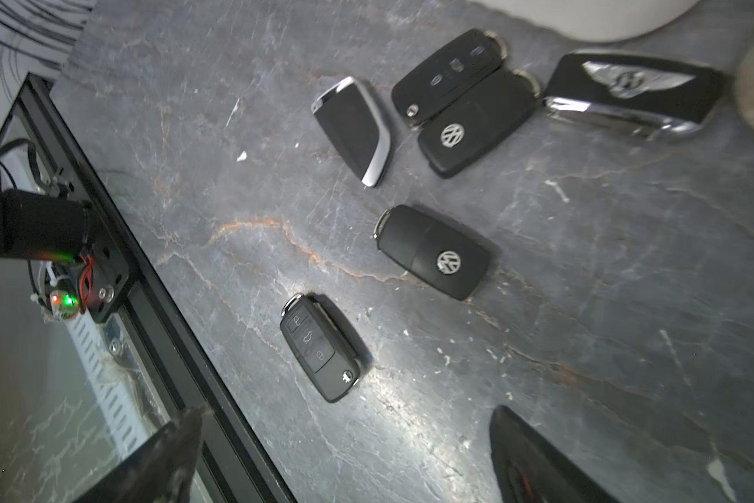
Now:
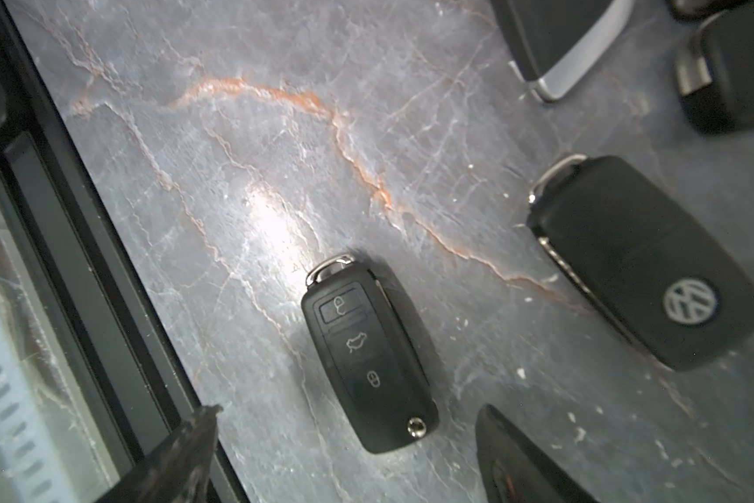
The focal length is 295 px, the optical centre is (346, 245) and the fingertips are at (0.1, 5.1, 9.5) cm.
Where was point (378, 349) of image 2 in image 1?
[318, 338]
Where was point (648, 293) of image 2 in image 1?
[430, 264]
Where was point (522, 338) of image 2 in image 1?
[400, 312]
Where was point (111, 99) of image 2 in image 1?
[177, 250]
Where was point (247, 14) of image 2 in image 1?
[235, 189]
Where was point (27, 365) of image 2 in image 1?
[145, 419]
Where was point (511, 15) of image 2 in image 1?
[345, 153]
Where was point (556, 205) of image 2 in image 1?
[384, 234]
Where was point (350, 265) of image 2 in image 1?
[300, 297]
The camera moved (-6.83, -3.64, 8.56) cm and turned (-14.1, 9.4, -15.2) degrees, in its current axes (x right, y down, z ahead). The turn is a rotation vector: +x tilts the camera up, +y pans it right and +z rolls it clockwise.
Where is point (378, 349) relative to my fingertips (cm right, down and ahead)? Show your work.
In image 1: (318, 338)
Lens distortion: small
With the camera's turn undone = (318, 338) rotated by (14.1, -9.4, 15.2) degrees = (256, 248)
Parallax in x = 256 − 378 = -122 px
Pixels from centre = 256 − 346 = -90 px
Depth = (focal length × move right − pixels from centre × move ahead) / parallax = (295 × (-6.83) − (-90) × 8.56) / (-122) = (-2014.85 − (-770.4)) / (-122) = -1244.45 / (-122) = 10.2 cm
Right of the camera ≈ 1.1 cm
Down from the camera ≈ 3.4 cm
From the fingertips = (right, down, depth) − fingertips = (1.1, 3.4, 10.2) − (0.1, 5.1, 9.5) = (1.0, -1.7, 0.7) cm
Between the fingers? maybe
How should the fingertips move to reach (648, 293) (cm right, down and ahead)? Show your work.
In image 1: (430, 264)
Lens distortion: small
With the camera's turn undone = (430, 264) rotated by (14.1, -9.4, 15.2) degrees = (382, 207)
Parallax in x = 382 − 648 = -266 px
Pixels from centre = 382 − 346 = 36 px
Depth = (focal length × move right − pixels from centre × move ahead) / parallax = (295 × (-6.83) − 36 × 8.56) / (-266) = (-2014.85 − 308.16) / (-266) = -2323.01 / (-266) = 8.7 cm
Right of the camera = (x − centre x) × depth / focal length = (648 − 346) × 8.7 / 295 = 8.9 cm
Down from the camera = (y − centre y) × depth / focal length = (293 − 245) × 8.7 / 295 = 1.4 cm
From the fingertips = (right, down, depth) − fingertips = (8.9, 1.4, 8.7) − (0.1, 5.1, 9.5) = (8.8, -3.7, -0.8) cm
Between the fingers? no
